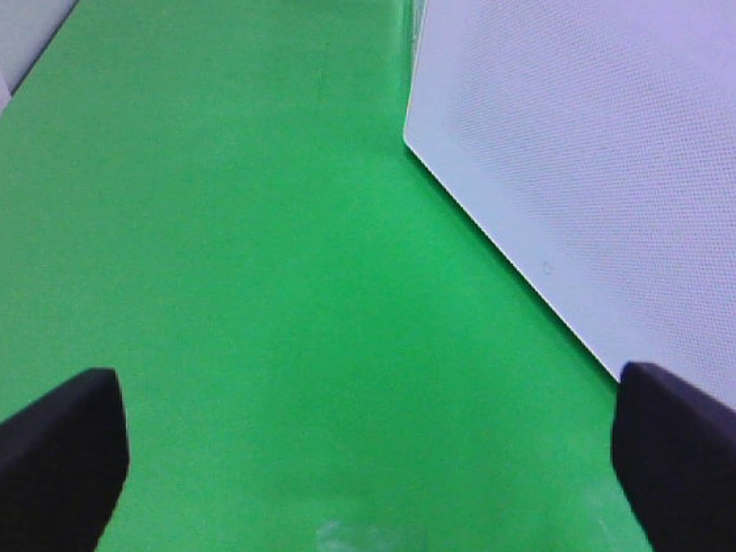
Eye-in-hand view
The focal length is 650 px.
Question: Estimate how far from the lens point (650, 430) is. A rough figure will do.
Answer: 11 centimeters

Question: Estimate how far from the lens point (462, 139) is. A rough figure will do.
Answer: 47 centimeters

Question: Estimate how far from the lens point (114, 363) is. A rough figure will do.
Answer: 41 centimeters

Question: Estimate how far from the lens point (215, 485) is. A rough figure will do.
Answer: 36 centimeters

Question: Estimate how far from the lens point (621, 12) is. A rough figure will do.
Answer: 31 centimeters

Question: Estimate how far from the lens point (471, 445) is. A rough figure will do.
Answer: 39 centimeters

